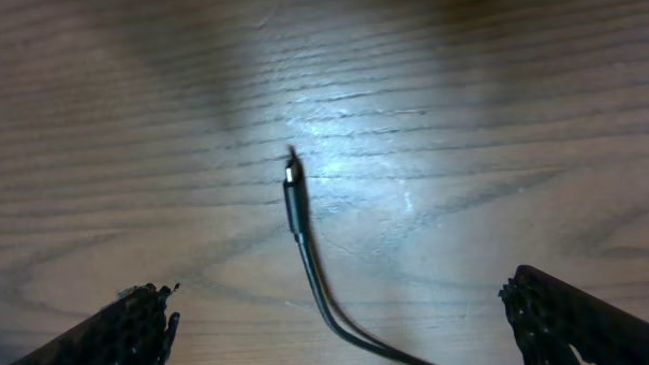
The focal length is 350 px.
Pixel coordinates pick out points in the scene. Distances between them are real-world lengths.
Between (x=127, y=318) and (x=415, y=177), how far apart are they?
0.354ft

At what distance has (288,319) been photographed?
0.200m

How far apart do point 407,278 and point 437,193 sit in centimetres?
5.4

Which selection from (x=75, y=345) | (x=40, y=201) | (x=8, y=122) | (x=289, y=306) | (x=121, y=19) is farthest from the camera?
(x=289, y=306)

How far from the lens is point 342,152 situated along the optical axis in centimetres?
13.6

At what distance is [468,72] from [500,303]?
0.429 ft

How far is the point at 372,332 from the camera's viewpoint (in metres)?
0.204

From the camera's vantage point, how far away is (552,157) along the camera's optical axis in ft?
0.437

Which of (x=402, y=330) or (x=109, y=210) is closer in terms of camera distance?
(x=109, y=210)

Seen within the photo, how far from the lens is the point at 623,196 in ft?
0.468

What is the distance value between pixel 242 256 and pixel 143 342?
0.085 meters

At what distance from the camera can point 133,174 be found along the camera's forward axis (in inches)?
5.73

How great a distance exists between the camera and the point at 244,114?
12.8 centimetres

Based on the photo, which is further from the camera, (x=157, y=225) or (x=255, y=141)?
(x=157, y=225)

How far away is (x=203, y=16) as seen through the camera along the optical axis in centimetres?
10.9

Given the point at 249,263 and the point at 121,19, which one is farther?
the point at 249,263

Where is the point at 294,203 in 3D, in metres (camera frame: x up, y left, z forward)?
(-0.009, 0.012, 0.145)

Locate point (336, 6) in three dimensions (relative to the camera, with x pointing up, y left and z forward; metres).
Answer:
(0.054, -0.004, 0.106)

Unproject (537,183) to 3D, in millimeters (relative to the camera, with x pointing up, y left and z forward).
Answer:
(0, -87, 140)

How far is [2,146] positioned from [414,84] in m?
0.164

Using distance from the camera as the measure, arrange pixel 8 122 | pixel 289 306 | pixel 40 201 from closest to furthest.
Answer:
pixel 8 122, pixel 40 201, pixel 289 306

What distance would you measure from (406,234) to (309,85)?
3.19 inches

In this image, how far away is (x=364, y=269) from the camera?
174 mm
